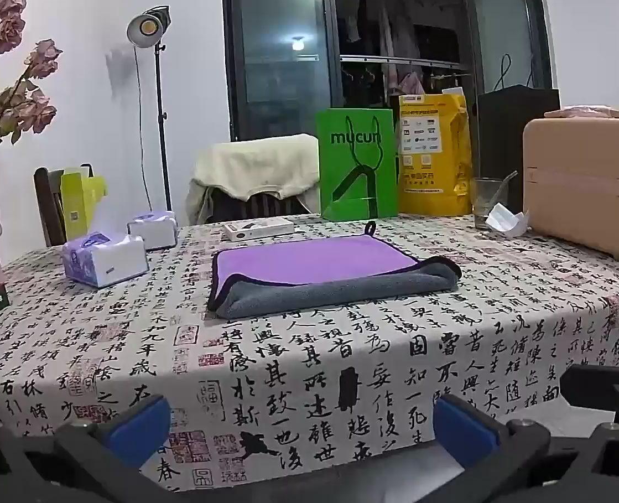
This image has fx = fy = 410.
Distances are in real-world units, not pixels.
Q: Please give distance of the spot at (155, 67) from the spot at (120, 366). Reply in plain English.
A: Somewhere around 78.5 in.
Q: Which of these is closer to the viewer: the spot at (337, 471) or the spot at (155, 67)? Reply in plain English.
A: The spot at (337, 471) sits closer.
Q: Between the spot at (54, 180) and the spot at (389, 43), what's the distance? Reply in plain English.
A: Around 123.3 in, point to point.
Q: I'd like the distance from the camera to the spot at (431, 276). Reply in plain English.
A: Depth: 18.4 in.
